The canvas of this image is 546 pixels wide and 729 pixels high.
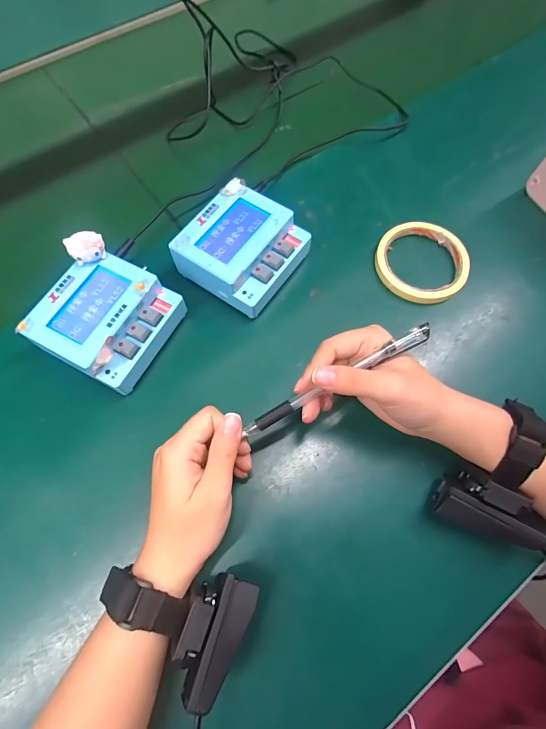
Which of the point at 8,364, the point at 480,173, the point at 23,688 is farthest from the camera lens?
the point at 480,173

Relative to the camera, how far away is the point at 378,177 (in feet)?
1.402

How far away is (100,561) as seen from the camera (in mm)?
283

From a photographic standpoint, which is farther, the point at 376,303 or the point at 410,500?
the point at 376,303

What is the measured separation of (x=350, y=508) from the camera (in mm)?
300

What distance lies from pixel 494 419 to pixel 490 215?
0.867 ft

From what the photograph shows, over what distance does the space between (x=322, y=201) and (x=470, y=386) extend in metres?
0.253

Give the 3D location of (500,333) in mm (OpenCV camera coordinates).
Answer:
(222, -30, 357)

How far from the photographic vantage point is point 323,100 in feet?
1.713

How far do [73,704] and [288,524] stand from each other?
0.542 feet

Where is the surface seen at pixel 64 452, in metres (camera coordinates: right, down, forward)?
(-0.178, 0.075, 0.314)

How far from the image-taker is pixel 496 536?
269 millimetres

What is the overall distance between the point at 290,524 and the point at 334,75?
1.876ft

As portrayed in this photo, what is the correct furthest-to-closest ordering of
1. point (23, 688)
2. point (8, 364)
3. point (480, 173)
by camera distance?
point (480, 173) → point (8, 364) → point (23, 688)

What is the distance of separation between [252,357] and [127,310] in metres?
0.120

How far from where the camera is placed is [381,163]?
0.435 m

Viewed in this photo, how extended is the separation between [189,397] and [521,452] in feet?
0.881

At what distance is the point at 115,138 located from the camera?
1.562 feet

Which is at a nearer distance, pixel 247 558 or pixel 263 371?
pixel 247 558

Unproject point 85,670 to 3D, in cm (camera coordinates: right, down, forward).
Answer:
(-11.1, 18.1, 21.7)

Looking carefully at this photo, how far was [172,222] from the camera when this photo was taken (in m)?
0.423

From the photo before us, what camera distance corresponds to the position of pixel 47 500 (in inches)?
11.84
